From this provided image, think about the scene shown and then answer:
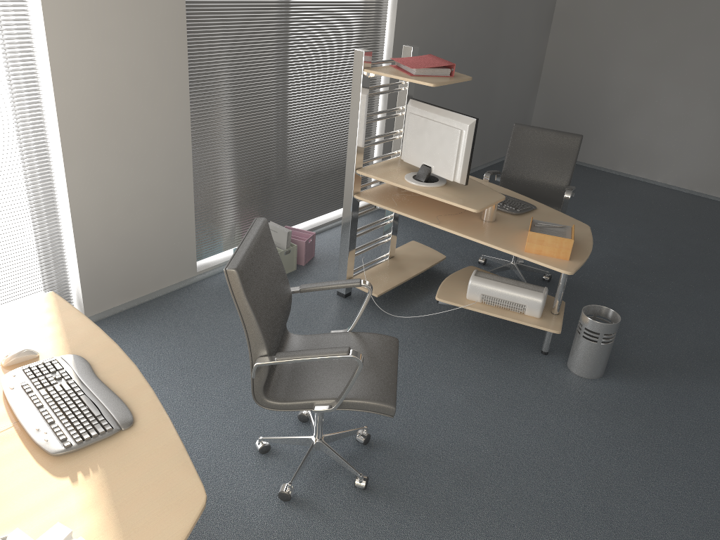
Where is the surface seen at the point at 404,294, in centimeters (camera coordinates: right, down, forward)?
(30, 17, 424)

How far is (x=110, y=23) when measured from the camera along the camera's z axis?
314 centimetres

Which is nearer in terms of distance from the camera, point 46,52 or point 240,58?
point 46,52

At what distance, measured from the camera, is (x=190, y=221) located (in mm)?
3989

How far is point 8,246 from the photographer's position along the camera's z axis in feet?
10.5

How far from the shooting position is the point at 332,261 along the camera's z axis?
4.60 meters

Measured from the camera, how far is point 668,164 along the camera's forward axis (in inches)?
271

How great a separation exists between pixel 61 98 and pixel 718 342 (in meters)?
4.11

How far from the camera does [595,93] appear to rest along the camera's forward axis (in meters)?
7.12

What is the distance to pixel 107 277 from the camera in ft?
11.9

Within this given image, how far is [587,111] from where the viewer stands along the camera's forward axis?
7242mm

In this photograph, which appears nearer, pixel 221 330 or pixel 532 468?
pixel 532 468

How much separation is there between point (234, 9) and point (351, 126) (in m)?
1.04

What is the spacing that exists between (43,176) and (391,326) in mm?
2117

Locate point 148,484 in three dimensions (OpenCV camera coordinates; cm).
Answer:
(-57, 58, 167)

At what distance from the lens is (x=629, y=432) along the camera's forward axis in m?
3.15

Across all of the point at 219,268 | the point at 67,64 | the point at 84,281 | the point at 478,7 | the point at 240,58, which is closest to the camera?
the point at 67,64

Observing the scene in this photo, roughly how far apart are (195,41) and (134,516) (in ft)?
9.43

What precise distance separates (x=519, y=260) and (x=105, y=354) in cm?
337

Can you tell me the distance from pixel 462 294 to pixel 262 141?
176cm

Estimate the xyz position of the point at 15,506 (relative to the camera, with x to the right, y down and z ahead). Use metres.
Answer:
(-0.87, 0.60, 1.58)

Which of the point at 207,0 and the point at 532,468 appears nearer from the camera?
the point at 532,468

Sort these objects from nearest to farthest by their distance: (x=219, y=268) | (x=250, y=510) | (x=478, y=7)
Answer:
(x=250, y=510), (x=219, y=268), (x=478, y=7)
